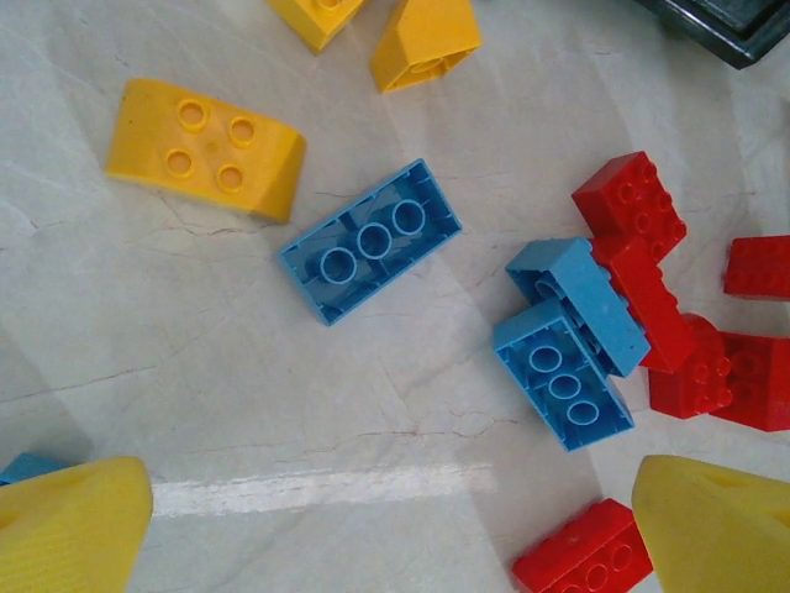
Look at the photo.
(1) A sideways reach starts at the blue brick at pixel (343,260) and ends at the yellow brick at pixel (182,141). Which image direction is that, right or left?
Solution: left
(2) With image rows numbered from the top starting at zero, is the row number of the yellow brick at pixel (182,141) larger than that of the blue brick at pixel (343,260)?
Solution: no
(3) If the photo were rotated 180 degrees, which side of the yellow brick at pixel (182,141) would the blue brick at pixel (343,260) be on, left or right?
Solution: left
